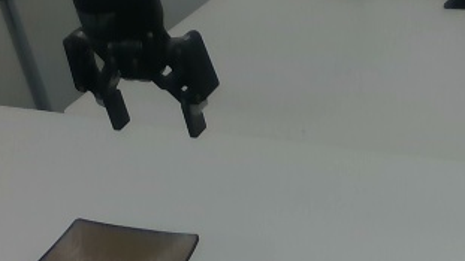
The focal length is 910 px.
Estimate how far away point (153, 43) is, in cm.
81.9
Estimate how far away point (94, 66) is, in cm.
89.7
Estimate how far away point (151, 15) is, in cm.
80.8
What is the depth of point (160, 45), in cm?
82.0
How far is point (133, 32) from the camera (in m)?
0.802
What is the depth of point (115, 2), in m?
0.784
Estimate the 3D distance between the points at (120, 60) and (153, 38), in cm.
4.8
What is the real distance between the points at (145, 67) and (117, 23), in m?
0.054
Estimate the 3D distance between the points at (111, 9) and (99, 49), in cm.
7.5
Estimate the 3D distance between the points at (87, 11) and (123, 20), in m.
0.033
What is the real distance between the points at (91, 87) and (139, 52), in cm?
8.8
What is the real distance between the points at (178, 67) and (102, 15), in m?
0.092
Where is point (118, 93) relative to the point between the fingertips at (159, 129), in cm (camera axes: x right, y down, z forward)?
-4.1, -3.6, 0.7
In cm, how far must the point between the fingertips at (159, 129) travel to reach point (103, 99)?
6.2
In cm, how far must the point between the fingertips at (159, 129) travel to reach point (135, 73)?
7.0
